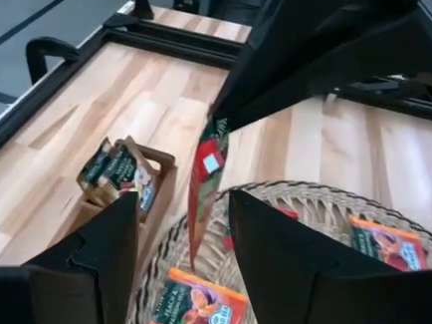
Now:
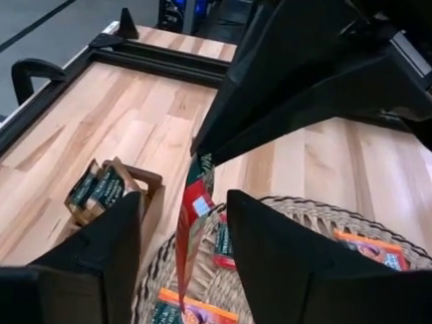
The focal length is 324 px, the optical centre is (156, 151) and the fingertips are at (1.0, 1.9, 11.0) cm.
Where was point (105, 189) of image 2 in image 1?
[117, 168]
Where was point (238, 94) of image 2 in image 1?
[256, 59]
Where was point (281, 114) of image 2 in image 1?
[297, 80]
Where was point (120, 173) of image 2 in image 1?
[133, 153]
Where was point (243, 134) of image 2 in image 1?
[259, 100]
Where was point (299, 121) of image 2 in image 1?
[316, 87]
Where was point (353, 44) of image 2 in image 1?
[377, 8]
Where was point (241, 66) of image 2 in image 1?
[260, 31]
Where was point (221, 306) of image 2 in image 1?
[231, 287]
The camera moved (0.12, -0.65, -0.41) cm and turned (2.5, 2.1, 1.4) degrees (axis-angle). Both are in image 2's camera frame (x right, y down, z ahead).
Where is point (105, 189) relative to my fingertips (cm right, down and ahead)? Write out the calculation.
Match in image 1: (117, 168)
Lens distortion: small
Without the rotation = (117, 168) rotated by (-2.5, -2.1, -1.4) degrees = (105, 183)
Parallax in y = 183 - 189 = -6 px, too small to triangulate
Depth by eye ≈ 31.9 cm
Right of the camera = (x - centre x) * depth / focal length = (105 - 156) * 31.9 / 324 = -5.0 cm
Down from the camera = (y - centre y) * depth / focal length = (189 - 151) * 31.9 / 324 = 3.7 cm
From the fingertips = (right, down, depth) - fingertips = (-5.0, 3.7, 31.9) - (1.0, 1.9, 11.0) = (-6.0, 1.8, 20.9) cm
Between the fingers? no
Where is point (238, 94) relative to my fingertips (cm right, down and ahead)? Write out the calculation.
Match in image 1: (256, 59)
Lens distortion: small
Without the rotation = (256, 59) rotated by (-2.5, -2.1, -1.4) degrees = (240, 73)
Parallax in y = 73 - 94 = -21 px
Pixels from centre = 73 - 151 = -78 px
Depth = (focal length * move down - pixels from centre * move ahead) / parallax = (324 * (-0.65) - (-78) * (-0.41)) / (-21) = (-210.6 - 31.98) / (-21) = -242.58 / (-21) = 11.6 cm
Right of the camera = (x - centre x) * depth / focal length = (238 - 156) * 11.6 / 324 = 2.9 cm
Down from the camera = (y - centre y) * depth / focal length = (94 - 151) * 11.6 / 324 = -2.0 cm
From the fingertips = (right, down, depth) - fingertips = (2.9, -2.0, 11.6) - (1.0, 1.9, 11.0) = (1.9, -3.9, 0.6) cm
Between the fingers? no
